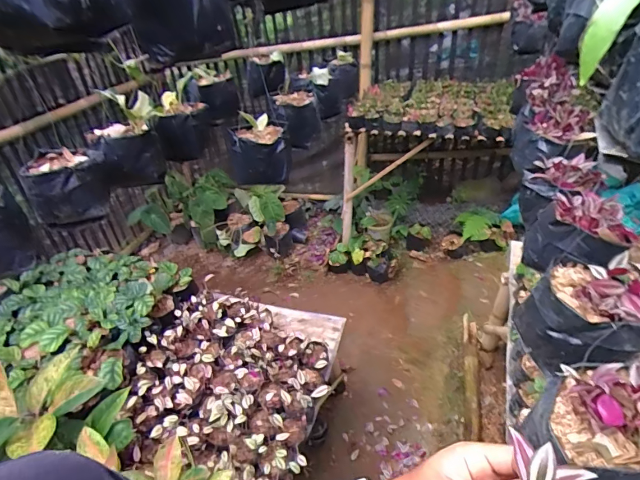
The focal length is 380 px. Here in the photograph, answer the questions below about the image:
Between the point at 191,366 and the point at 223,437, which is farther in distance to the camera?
the point at 191,366

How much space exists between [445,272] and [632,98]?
2.455m

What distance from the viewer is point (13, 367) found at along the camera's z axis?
1539mm

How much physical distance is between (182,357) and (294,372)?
1.638 feet

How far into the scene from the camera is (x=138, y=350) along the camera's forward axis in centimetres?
162.9

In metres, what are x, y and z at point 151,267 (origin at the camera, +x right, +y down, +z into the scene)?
(-0.857, 0.142, 1.958)

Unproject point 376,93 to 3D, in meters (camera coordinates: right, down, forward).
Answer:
(0.387, -1.006, 2.647)

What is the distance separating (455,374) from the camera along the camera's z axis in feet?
6.356

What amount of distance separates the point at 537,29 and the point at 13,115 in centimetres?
286.5

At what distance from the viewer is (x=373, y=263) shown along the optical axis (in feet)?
9.554

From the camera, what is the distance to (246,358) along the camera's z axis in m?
1.608

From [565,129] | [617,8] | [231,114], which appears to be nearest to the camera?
[617,8]

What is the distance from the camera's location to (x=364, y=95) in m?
2.594

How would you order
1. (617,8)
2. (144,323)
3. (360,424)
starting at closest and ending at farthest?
1. (617,8)
2. (144,323)
3. (360,424)

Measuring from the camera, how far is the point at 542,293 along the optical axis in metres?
0.604

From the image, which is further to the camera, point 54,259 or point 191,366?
point 54,259

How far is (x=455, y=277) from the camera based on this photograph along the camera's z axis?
8.480ft

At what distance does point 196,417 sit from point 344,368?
1002 mm

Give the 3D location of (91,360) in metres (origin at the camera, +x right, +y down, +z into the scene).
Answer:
(-0.917, 0.483, 1.543)

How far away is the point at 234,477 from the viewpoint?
1.240m

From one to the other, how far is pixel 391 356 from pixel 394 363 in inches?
2.08

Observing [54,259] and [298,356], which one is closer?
[298,356]

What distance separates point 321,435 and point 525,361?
43.42 inches
